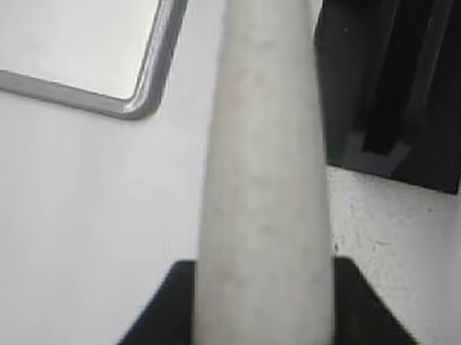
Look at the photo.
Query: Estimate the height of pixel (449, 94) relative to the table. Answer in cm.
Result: Approx. 0.0 centimetres
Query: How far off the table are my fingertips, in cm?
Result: Approx. 21.2 centimetres
